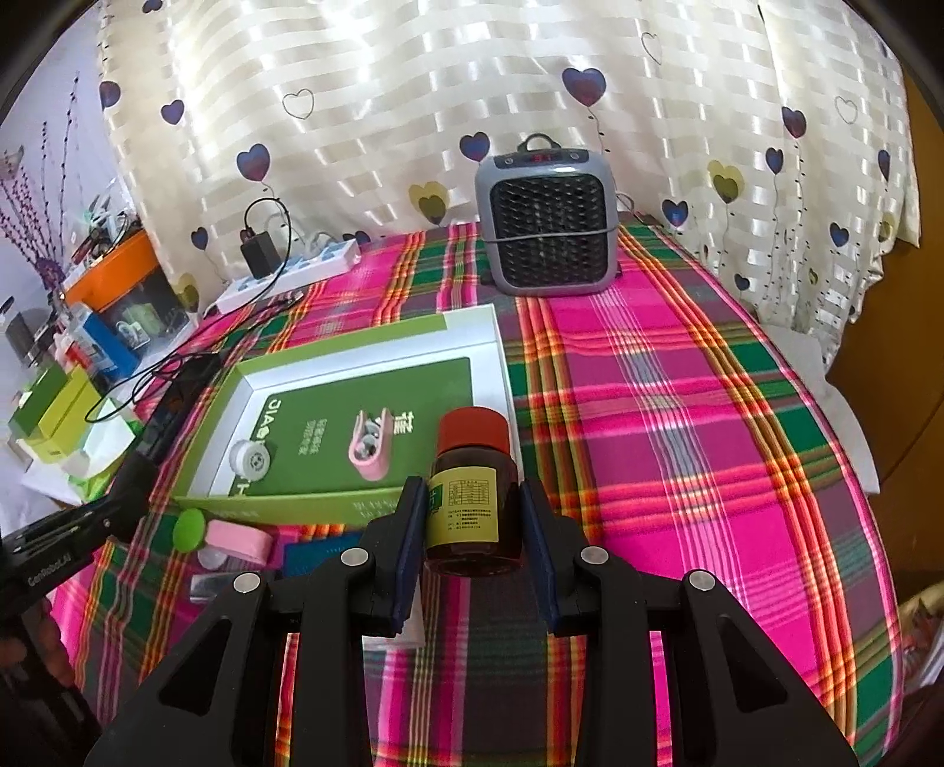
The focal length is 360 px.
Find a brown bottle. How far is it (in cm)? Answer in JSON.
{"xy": [473, 523], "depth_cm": 10.0}
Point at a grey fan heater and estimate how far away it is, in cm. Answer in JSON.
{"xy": [546, 203], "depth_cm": 25.5}
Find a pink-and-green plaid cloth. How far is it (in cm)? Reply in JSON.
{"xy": [666, 427], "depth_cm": 19.8}
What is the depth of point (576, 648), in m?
0.126
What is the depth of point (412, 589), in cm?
8.1
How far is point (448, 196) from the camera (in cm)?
48.8
